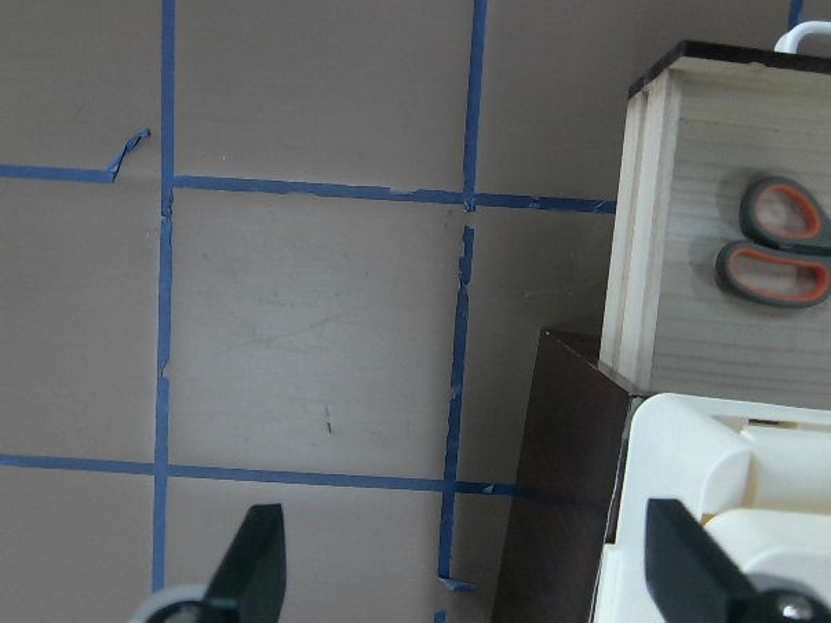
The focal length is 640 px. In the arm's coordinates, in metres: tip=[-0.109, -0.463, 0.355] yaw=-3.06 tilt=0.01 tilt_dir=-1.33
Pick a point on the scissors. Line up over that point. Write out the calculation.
Scissors: at (791, 263)
Going straight down, the gripper lands at: (427, 321)
Error right in the image ≈ 0.224 m
Error up in the image ≈ 0.051 m
Image right, in the arm's axes = (cos(yaw), sin(yaw)) = (cos(-3.06), sin(-3.06)) = (-0.997, -0.082)
Image up, in the arm's axes = (-sin(yaw), cos(yaw)) = (0.082, -0.997)
Move = error right * image right + error up * image up = 0.224 * (-0.997, -0.082) + 0.051 * (0.082, -0.997) = (-0.219, -0.069) m
Goal = tip + move = (-0.109, -0.463) + (-0.219, -0.069) = (-0.328, -0.532) m
Length of the move = sqrt((-0.219)^2 + (-0.069)^2) = 0.230 m
Lined up already (within 0.02 m)? 0.230 >= 0.02, so no
